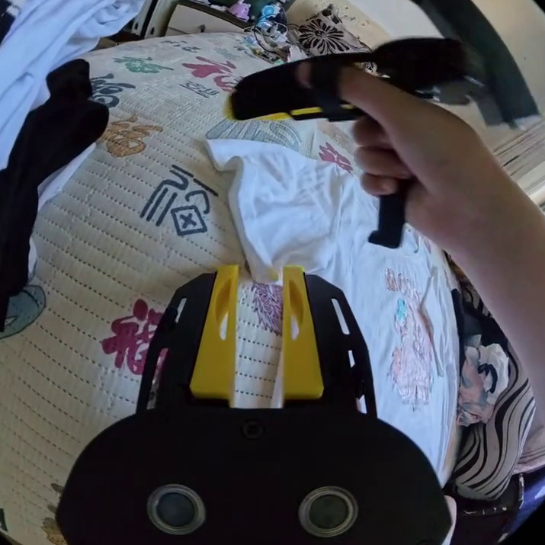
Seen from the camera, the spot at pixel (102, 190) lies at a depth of 13.3 cm.
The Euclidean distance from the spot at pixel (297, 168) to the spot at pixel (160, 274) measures 24.9 cm.
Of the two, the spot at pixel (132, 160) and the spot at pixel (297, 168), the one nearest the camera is the spot at pixel (132, 160).
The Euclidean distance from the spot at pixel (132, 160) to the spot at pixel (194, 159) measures 6.3 cm.
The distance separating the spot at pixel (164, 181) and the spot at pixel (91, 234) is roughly 7.9 cm.
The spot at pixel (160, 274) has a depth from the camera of 14.3 cm.
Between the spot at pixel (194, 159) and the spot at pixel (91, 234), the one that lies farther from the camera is the spot at pixel (194, 159).
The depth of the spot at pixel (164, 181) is 16.5 cm.
